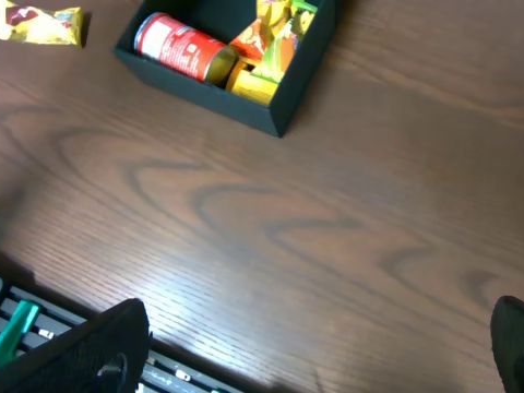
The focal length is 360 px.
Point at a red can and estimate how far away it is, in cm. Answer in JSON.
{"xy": [168, 42], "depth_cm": 39.5}
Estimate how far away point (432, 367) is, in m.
0.373
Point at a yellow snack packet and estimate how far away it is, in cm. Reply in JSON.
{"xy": [27, 23], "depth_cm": 46.2}
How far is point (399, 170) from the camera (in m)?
0.424
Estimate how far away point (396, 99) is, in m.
0.446
